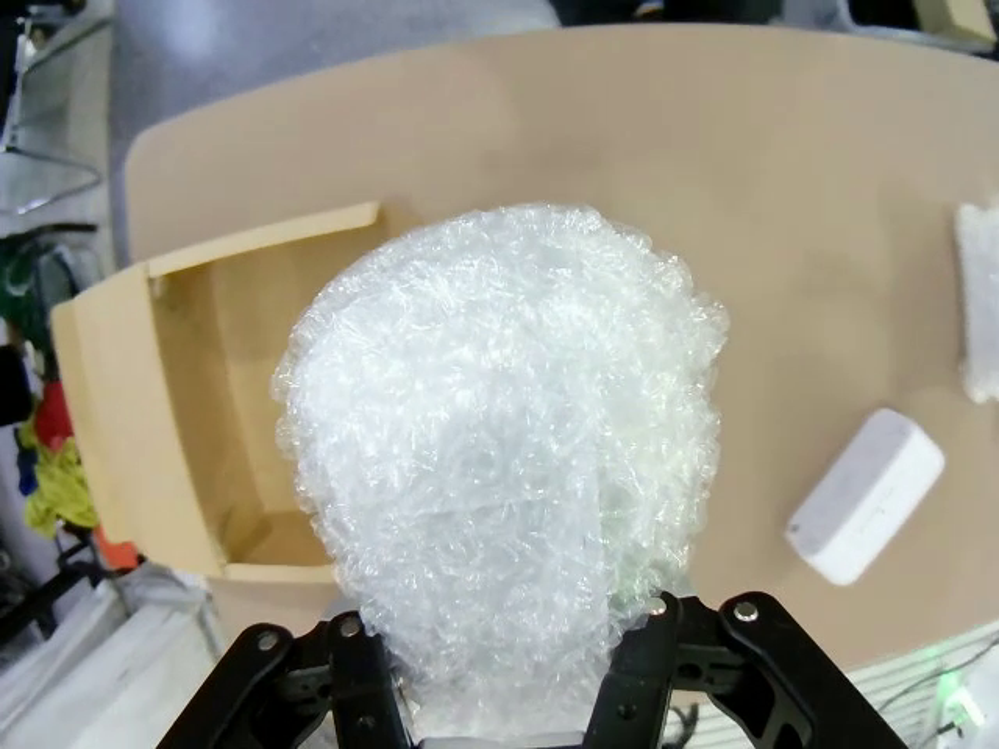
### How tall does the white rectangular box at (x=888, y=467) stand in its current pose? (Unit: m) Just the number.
0.072

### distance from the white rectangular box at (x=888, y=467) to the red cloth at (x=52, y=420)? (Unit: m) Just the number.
1.710

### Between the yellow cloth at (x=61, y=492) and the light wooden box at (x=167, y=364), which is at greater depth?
yellow cloth

